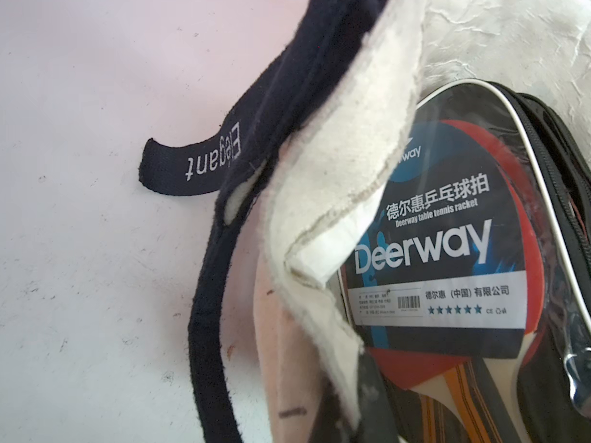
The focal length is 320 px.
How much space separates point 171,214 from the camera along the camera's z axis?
239 millimetres

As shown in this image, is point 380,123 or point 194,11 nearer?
point 380,123

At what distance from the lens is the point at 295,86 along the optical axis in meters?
0.074

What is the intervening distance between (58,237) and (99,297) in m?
0.040

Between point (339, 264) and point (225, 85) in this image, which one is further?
point (225, 85)

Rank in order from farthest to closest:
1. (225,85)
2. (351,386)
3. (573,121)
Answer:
1. (225,85)
2. (573,121)
3. (351,386)

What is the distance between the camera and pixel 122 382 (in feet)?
0.643

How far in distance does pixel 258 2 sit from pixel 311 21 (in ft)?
1.190

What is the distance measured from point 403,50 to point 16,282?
218 mm

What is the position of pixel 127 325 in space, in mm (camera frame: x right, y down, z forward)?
(-92, 54, 206)

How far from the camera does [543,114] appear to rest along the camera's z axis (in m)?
0.183

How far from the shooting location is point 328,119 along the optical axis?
2.84 inches

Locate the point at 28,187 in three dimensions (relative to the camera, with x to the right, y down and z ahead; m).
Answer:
(-0.151, -0.020, 0.212)

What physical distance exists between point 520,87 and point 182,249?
0.250 metres

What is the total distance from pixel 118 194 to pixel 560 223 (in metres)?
0.258

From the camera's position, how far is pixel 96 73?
0.837 feet

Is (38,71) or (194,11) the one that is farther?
(194,11)

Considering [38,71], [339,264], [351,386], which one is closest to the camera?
[351,386]

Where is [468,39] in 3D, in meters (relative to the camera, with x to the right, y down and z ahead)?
(0.102, -0.101, 0.170)

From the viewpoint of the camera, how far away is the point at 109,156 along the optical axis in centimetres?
23.7

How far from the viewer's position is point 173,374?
0.674 ft

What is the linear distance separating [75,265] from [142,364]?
6.5 cm

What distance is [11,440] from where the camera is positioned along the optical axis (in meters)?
0.174
